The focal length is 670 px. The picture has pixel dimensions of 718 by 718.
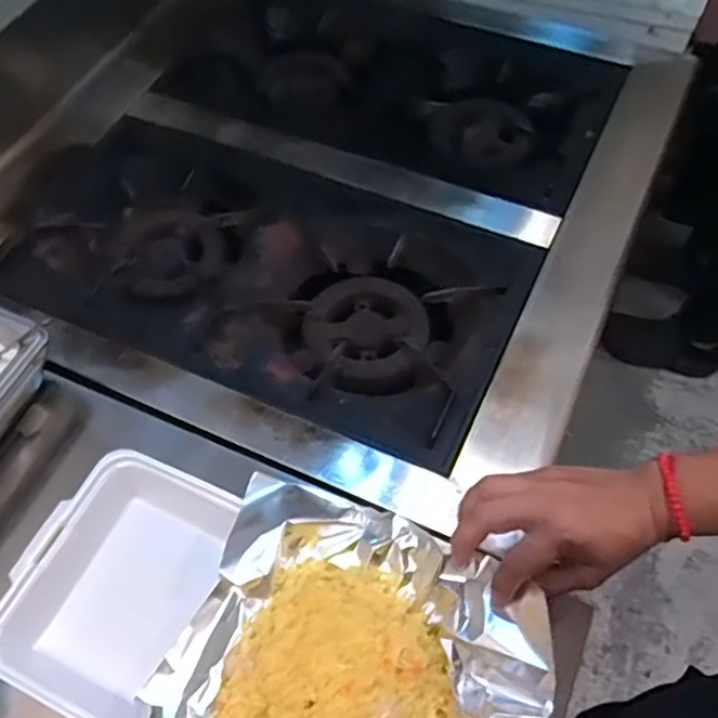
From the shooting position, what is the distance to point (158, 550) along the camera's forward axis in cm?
53.2

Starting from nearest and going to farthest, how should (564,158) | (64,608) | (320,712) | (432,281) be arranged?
(320,712) < (64,608) < (432,281) < (564,158)

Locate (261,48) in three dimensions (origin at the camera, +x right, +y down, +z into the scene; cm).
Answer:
(-13.7, -41.9, 96.6)

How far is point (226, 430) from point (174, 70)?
53.9 cm

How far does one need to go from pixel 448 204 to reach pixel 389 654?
1.691 ft

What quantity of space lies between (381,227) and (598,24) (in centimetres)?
43.6

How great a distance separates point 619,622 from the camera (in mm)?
1290

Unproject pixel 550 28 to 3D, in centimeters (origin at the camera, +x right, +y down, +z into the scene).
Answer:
(24.8, -42.9, 96.4)

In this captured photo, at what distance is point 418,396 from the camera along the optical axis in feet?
2.116

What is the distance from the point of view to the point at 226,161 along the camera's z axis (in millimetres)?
832

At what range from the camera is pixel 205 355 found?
0.667 m

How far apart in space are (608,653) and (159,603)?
1032 mm

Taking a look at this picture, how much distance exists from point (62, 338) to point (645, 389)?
131.4 cm

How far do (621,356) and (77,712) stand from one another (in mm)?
1446

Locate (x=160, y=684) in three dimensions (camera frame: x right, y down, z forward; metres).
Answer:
(-0.143, 0.235, 0.454)

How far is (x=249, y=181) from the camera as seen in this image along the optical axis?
829 mm

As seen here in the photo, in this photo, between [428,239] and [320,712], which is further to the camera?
[428,239]

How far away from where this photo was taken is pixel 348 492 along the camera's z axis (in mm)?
583

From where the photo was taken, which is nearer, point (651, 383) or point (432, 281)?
point (432, 281)

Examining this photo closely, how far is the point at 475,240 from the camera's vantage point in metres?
0.761

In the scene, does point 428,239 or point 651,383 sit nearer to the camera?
point 428,239

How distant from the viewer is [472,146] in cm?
89.1

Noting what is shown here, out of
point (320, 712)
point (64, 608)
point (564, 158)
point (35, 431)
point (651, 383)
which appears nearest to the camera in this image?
point (320, 712)
